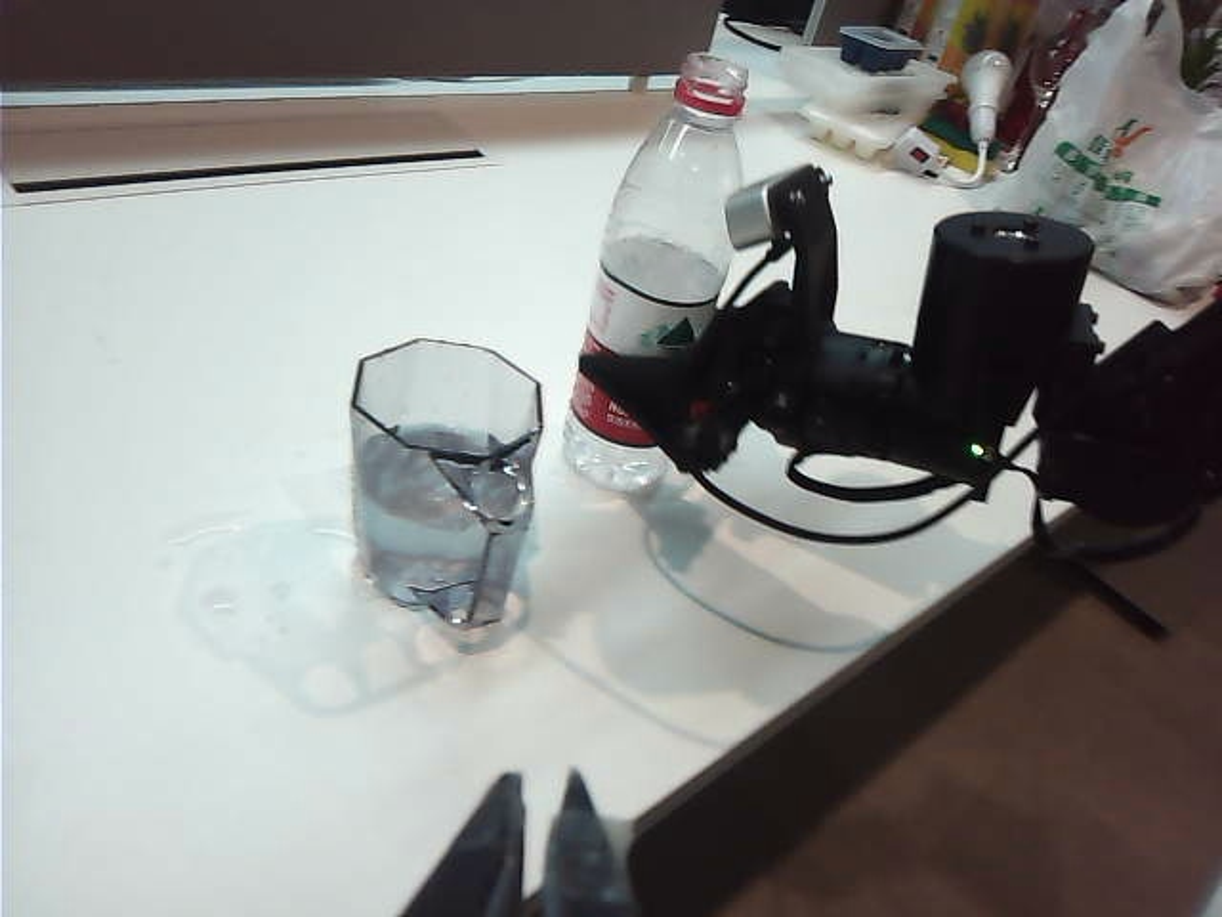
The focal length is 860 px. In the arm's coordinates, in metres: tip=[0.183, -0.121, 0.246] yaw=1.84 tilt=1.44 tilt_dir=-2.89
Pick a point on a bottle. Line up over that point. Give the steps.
Bottle: at (669, 249)
Where the gripper would land: below the picture
Offset right in the picture ≈ 0.035 m
Offset up in the picture ≈ 0.312 m
Picture right, in the arm's axes = (cos(yaw), sin(yaw)) = (cos(1.84), sin(1.84)) = (-0.266, 0.964)
Picture up, in the arm's axes = (-sin(yaw), cos(yaw)) = (-0.964, -0.266)
Move = offset right × picture right + offset up × picture up = 0.035 × (-0.266, 0.964) + 0.312 × (-0.964, -0.266) = (-0.310, -0.049) m
New position = tip + move = (0.183, -0.121) + (-0.310, -0.049) = (-0.127, -0.170) m
Distance to move = √((-0.310)² + (-0.049)²) = 0.314 m
Lined up to begin with (within 0.02 m)? 0.314 ≥ 0.02, so no
